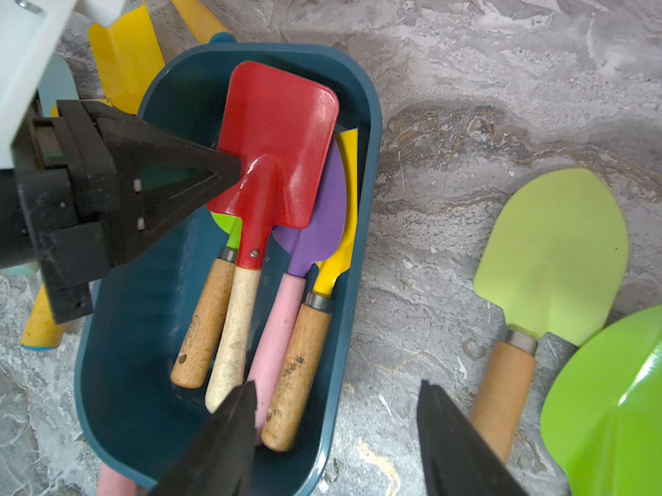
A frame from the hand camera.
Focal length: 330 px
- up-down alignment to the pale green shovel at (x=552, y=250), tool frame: 24 millimeters down.
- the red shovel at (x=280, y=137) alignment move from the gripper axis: 39 millimeters left, 34 millimeters up.
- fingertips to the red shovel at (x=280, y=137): 155 millimeters.
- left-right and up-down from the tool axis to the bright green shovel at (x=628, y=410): 160 millimeters right, 85 millimeters down.
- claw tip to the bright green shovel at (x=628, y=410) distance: 190 millimeters.
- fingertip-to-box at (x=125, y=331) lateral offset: 147 millimeters left.
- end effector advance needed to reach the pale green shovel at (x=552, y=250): 114 millimeters.
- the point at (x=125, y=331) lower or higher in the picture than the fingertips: Higher.
